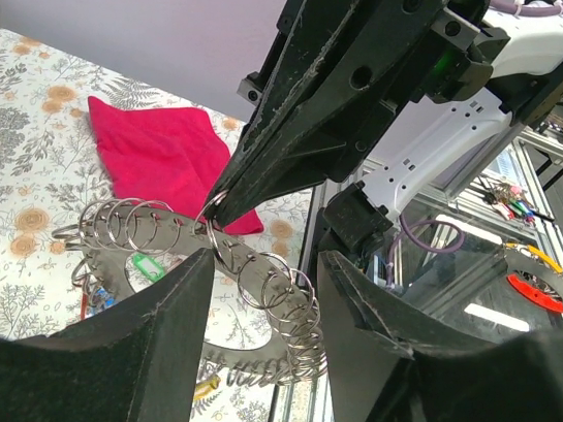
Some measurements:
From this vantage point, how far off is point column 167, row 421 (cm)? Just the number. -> 8.7
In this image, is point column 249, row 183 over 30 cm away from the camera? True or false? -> false
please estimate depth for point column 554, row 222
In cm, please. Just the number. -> 96.4
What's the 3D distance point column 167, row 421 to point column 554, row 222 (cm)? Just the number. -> 110.8
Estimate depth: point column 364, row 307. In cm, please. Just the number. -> 9.0
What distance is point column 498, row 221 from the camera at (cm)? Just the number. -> 88.0
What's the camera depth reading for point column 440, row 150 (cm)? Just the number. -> 50.3
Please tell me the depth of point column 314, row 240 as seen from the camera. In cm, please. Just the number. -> 64.3
